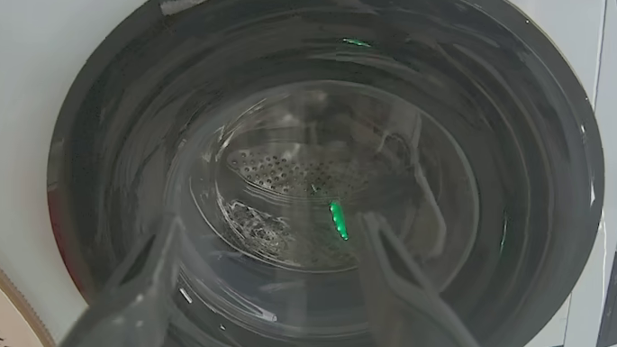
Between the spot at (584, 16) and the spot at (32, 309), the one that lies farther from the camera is the spot at (32, 309).
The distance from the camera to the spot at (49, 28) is 14.2 inches.
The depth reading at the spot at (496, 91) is 14.0 inches.
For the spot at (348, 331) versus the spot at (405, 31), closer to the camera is the spot at (405, 31).
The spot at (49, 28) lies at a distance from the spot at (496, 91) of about 14.5 inches.
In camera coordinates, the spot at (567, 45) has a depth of 14.4 inches.
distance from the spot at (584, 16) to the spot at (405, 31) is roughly 5.8 inches
